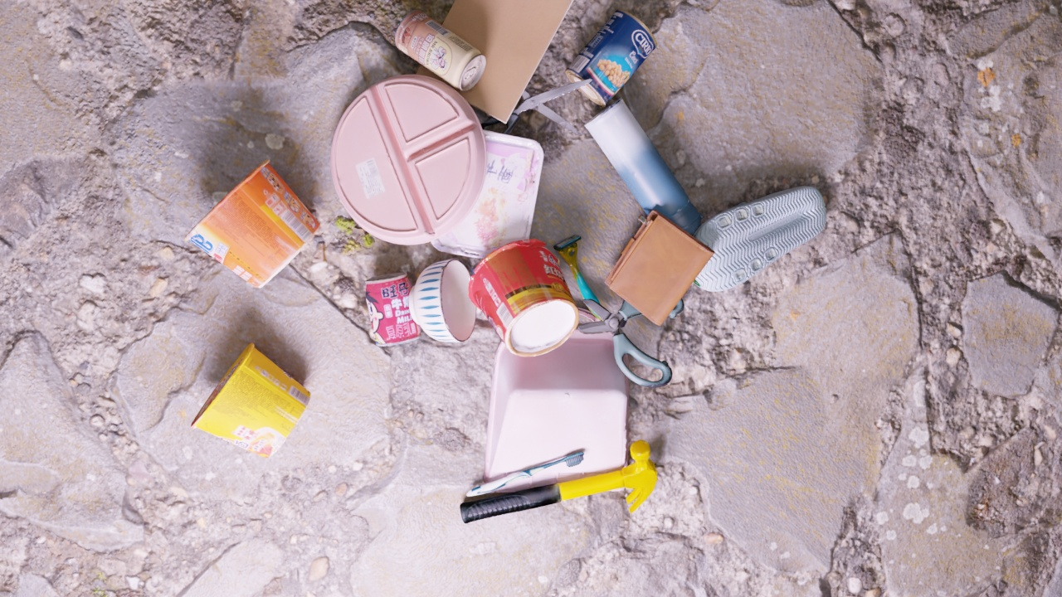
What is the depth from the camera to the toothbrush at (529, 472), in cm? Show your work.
Edges: (466, 497), (583, 454)
Actual span across the view ~ 18.5 cm
Span in the image = sqrt((583 - 466)**2 + (497 - 454)**2) = 125 px
Focal length ~ 760 px
Depth = focal length * actual span / span in the image = 760 * 18.5 / 125 = 112.5 cm
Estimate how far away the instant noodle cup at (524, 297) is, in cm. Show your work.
Edges: (493, 251), (562, 344)
Actual span across the view ~ 15.8 cm
Span in the image = sqrt((562 - 493)**2 + (344 - 251)**2) = 116 px
Depth = focal length * actual span / span in the image = 760 * 15.8 / 116 = 103.5 cm
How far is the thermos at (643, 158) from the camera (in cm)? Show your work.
Edges: (604, 109), (691, 234)
Actual span across the view ~ 21.5 cm
Span in the image = sqrt((691 - 604)**2 + (234 - 109)**2) = 152 px
Depth = focal length * actual span / span in the image = 760 * 21.5 / 152 = 107.5 cm
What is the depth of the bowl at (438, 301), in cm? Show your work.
Edges: (447, 259), (447, 343)
Actual span across the view ~ 11.7 cm
Span in the image = 343 - 259 = 84 px
Depth = focal length * actual span / span in the image = 760 * 11.7 / 84 = 105.9 cm
